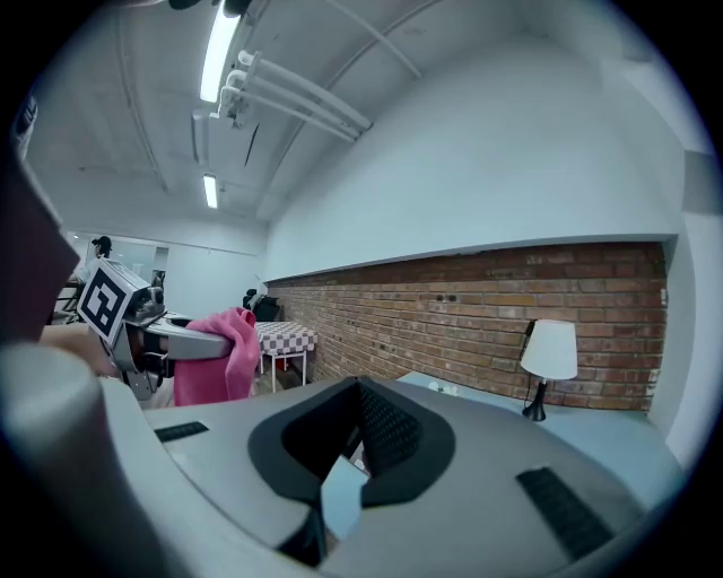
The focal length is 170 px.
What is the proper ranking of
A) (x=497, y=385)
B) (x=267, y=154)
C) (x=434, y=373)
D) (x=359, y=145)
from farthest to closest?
(x=267, y=154), (x=359, y=145), (x=434, y=373), (x=497, y=385)

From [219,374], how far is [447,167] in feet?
3.482

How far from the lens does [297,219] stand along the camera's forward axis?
2.190m

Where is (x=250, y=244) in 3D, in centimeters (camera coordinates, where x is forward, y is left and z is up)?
(355.5, 265.6, 101.1)

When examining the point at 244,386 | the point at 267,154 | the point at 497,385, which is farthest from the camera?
the point at 267,154

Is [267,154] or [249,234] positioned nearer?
[267,154]

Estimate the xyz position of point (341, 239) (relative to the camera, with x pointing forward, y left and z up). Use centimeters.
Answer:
(132.0, 16.2, 37.5)

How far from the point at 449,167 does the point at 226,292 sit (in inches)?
172.10

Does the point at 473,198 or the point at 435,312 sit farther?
the point at 435,312

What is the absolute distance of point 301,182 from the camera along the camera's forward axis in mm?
2373

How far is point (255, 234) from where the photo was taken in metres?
3.624

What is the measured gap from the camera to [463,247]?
0.650 m

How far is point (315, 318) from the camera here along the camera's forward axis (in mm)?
1759

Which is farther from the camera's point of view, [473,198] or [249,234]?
[249,234]

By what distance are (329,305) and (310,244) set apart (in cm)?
70.9

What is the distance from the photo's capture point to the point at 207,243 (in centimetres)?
292.4

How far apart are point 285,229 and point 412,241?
2450 mm

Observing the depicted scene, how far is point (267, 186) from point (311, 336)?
2.769 meters

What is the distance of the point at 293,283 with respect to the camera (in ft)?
7.800

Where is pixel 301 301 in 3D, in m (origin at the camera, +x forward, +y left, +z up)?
(2.097, 0.780, -0.194)

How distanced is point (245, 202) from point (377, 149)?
3.280m

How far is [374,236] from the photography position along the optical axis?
1.049 meters

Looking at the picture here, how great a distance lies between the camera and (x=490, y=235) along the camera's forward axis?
21.98 inches
